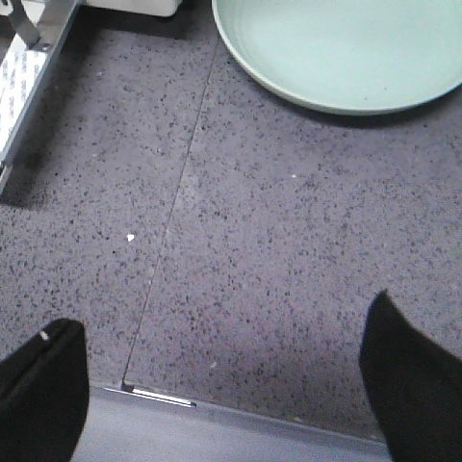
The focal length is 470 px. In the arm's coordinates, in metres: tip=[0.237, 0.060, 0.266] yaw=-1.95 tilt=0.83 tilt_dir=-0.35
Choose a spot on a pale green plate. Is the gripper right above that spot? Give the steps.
Pale green plate: at (355, 48)
Where the gripper would land: (232, 409)
Offset right in the picture ≈ 0.097 m
Offset up in the picture ≈ 0.244 m
Picture right, in the arm's axes = (cos(yaw), sin(yaw)) = (cos(-1.95), sin(-1.95)) = (-0.370, -0.929)
Picture up, in the arm's axes = (-sin(yaw), cos(yaw)) = (0.929, -0.370)
Move = offset right · picture right + offset up · picture up = 0.097 · (-0.370, -0.929) + 0.244 · (0.929, -0.370) = (0.191, -0.180) m
New position = tip + move = (0.237, 0.060) + (0.191, -0.180) = (0.428, -0.120) m
Distance to move = √(0.191² + (-0.180)²) = 0.262 m
Lined up (within 0.02 m)? 0.262 ≥ 0.02, so no
